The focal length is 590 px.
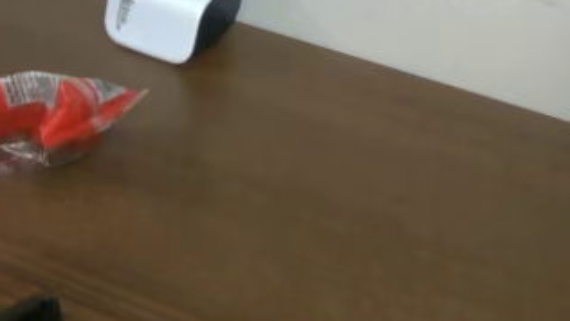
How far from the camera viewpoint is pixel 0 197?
361mm

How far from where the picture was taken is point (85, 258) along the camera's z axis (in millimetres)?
334

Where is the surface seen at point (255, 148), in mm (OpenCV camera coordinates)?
(-21, -10, 450)

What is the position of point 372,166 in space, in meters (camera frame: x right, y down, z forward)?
(0.069, 0.005, 0.456)

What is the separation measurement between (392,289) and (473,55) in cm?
32.7

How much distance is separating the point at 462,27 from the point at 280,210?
30.7 cm

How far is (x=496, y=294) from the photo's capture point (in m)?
0.36

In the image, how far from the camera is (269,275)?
0.34m

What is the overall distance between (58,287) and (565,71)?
494 mm

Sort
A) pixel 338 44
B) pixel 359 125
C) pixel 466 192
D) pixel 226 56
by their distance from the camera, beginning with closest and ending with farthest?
pixel 466 192 → pixel 359 125 → pixel 226 56 → pixel 338 44

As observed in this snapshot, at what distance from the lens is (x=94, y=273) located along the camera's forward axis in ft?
1.07

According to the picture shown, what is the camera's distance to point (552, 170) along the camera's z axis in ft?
1.64

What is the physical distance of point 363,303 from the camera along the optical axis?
339 mm

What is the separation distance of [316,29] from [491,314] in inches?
14.78

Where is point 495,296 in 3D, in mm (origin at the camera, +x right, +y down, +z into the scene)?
(131, 85, 360)

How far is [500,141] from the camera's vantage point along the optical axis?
20.80 inches

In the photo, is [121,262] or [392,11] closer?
[121,262]

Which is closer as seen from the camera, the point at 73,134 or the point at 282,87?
the point at 73,134

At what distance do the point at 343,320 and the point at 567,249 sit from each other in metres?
0.19

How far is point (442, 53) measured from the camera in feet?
1.95

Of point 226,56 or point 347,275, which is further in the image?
point 226,56

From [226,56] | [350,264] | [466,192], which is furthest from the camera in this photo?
[226,56]

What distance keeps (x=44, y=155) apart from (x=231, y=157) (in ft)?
0.40
